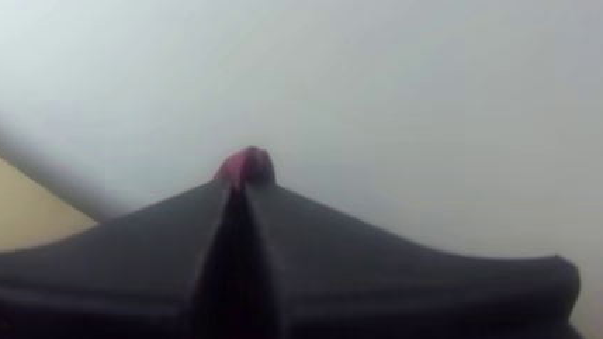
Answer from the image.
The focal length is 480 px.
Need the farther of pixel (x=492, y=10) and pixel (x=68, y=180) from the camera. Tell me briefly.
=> Pixel (x=68, y=180) is deeper.
